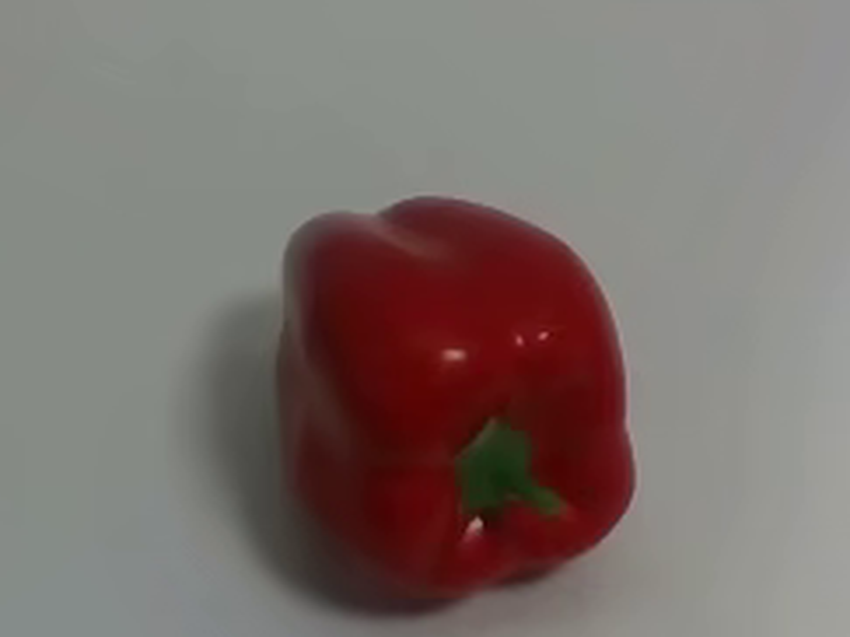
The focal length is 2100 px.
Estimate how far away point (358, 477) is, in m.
0.435
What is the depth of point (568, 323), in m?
0.434
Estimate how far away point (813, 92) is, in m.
0.565
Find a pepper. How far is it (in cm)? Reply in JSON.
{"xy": [449, 449], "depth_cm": 42.9}
